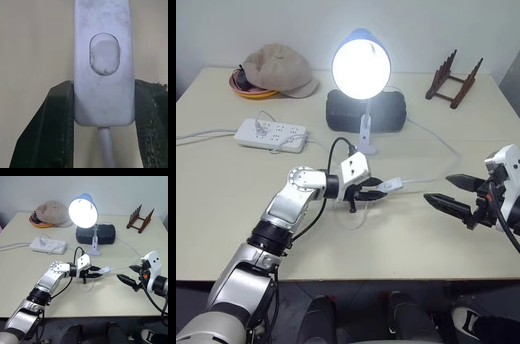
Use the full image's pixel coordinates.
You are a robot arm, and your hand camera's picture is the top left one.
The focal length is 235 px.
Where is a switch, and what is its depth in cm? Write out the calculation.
Pixel: (103, 72)
Opposite edges: (74, 60), (132, 60)
Size in pixels = 132 - 74 = 58 px
Actual size ≈ 2.3 cm
Depth = focal length * actual size / size in pixels = 235 * 2.3 / 58 = 9.3 cm
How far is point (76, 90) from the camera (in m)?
0.092
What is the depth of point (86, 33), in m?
0.098
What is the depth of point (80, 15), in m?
0.100
